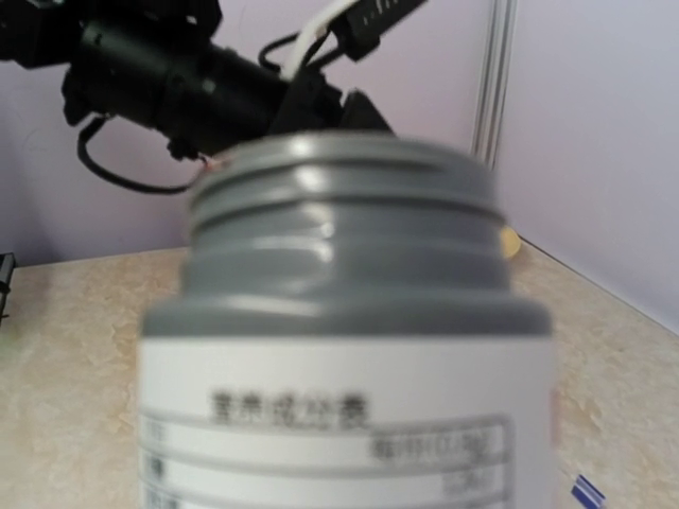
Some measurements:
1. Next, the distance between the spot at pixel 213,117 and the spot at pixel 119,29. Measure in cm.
6.5
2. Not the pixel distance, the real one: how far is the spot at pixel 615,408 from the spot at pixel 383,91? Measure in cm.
54.7
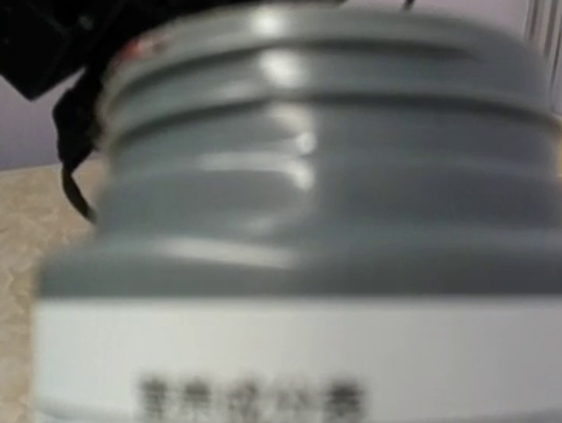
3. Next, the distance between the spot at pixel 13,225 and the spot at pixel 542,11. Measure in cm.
63.1
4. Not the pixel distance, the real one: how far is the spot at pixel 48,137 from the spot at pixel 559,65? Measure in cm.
58.4
